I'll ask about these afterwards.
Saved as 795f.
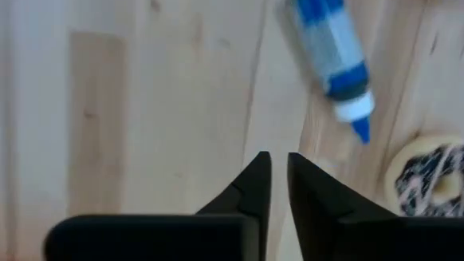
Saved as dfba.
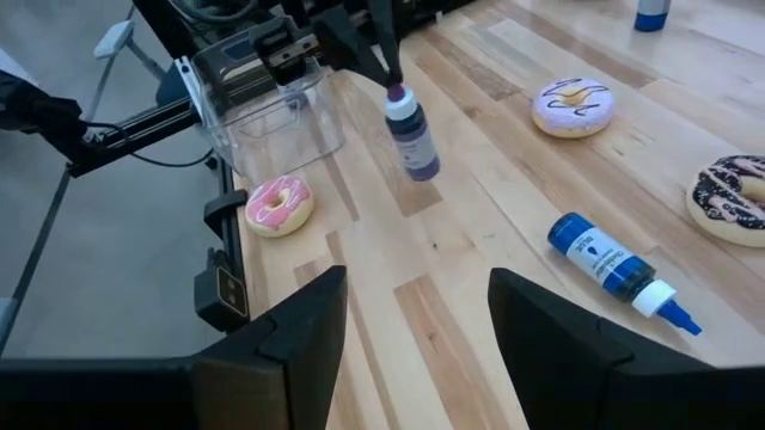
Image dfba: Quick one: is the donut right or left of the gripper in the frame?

Right.

